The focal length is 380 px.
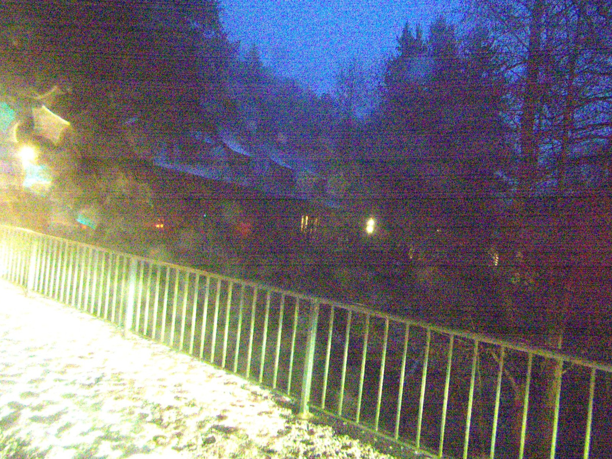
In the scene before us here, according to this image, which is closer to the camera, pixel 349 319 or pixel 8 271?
pixel 8 271

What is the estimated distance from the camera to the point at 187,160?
14.0 m

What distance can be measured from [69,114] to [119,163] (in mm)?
5568

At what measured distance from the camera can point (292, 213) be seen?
16.1 m

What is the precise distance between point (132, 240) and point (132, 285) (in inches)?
60.6

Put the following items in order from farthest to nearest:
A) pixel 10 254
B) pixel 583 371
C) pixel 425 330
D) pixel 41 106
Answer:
1. pixel 583 371
2. pixel 41 106
3. pixel 425 330
4. pixel 10 254

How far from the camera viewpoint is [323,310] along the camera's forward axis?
63.5 ft

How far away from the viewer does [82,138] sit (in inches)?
416

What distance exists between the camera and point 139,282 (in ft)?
37.0

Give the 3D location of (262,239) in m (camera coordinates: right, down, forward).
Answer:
(-1.46, 0.32, 12.67)

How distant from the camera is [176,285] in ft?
40.3

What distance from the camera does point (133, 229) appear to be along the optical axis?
1207 centimetres

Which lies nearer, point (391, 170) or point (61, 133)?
point (61, 133)

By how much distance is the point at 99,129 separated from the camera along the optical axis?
1125cm

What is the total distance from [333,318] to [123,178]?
16.2 meters

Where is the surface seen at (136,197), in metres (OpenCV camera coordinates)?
(-9.41, -1.69, 20.63)

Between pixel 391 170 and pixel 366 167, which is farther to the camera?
pixel 391 170

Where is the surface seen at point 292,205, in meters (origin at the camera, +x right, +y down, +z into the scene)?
(-0.58, -0.98, 15.95)

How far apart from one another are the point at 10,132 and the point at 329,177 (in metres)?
16.4

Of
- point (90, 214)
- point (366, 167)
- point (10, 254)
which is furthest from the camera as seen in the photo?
point (366, 167)

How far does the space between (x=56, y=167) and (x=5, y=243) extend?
8.33 meters

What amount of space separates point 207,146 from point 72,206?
12.2 meters

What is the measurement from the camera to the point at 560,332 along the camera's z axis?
8593mm
